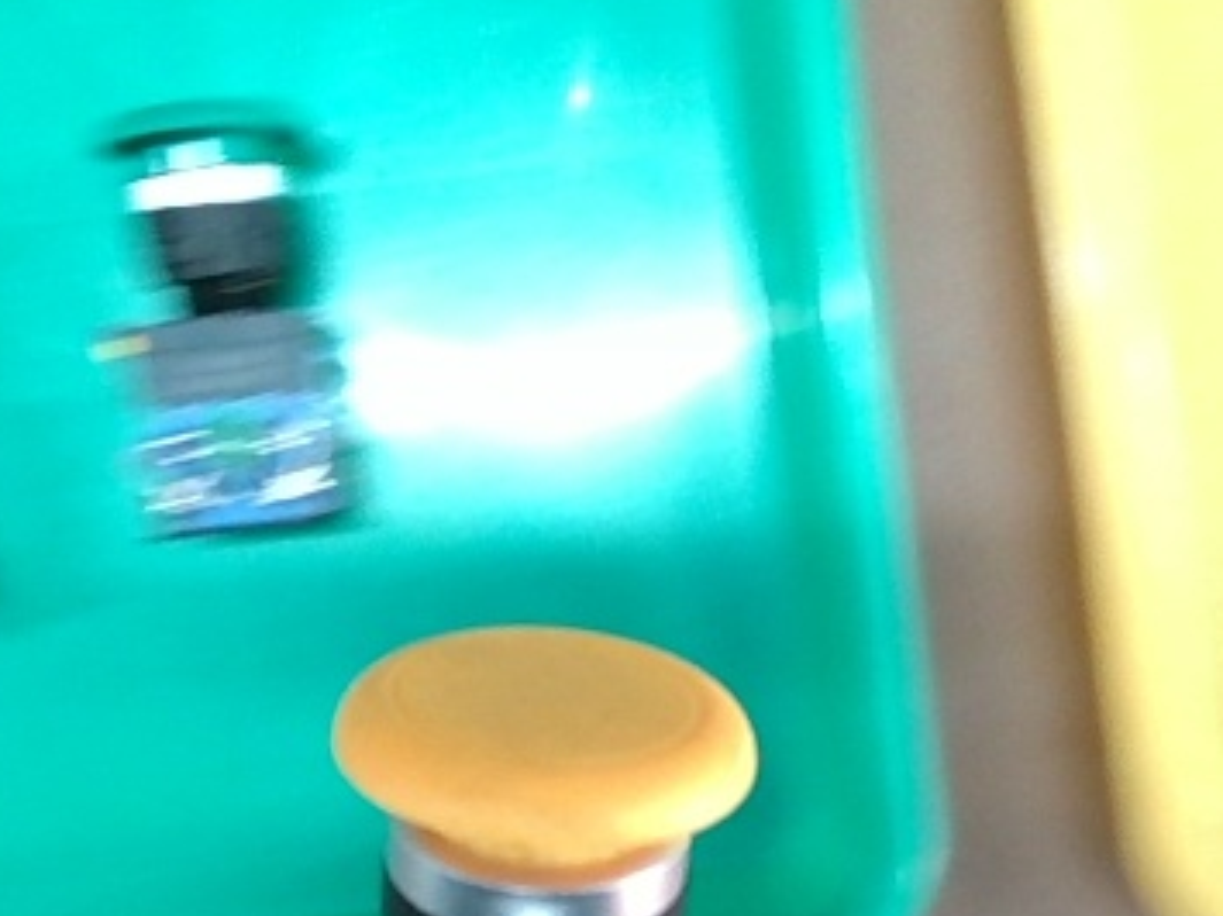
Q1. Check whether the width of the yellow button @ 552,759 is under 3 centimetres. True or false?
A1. false

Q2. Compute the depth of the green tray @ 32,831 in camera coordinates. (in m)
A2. From the lens, the green tray @ 32,831 is about 0.277 metres away.

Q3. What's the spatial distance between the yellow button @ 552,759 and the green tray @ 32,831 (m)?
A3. The yellow button @ 552,759 and the green tray @ 32,831 are 0.196 metres apart.

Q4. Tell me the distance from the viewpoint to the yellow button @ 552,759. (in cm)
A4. The distance between the lens and the yellow button @ 552,759 is 12.4 centimetres.

